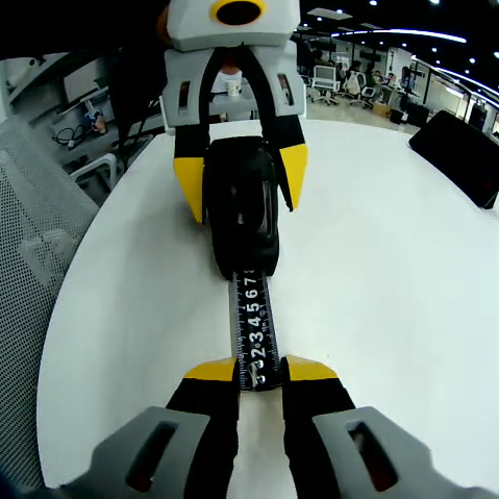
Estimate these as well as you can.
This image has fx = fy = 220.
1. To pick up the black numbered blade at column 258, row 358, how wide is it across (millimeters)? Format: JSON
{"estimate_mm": 22}
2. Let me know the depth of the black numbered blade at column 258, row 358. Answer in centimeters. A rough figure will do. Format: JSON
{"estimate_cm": 12}
